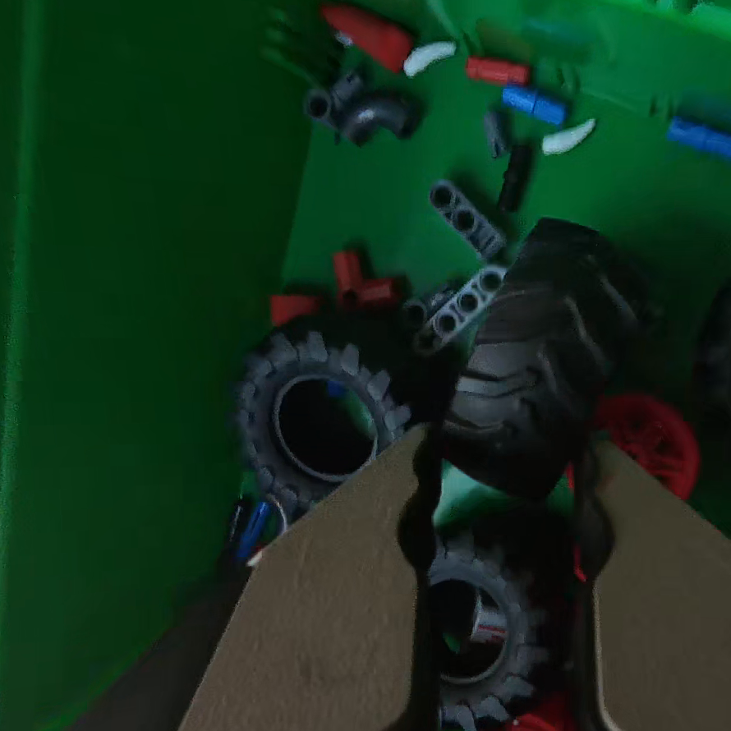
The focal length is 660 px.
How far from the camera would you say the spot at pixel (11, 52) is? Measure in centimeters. Roughly 12.9 cm
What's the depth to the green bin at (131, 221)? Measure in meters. Roughly 0.156 m
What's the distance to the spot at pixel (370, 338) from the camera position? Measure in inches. Roughly 6.8 in
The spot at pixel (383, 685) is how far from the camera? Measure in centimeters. Roughly 7.2 cm
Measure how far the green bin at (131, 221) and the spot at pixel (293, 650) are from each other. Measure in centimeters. Roughly 10.5 cm
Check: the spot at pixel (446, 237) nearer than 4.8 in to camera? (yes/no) No
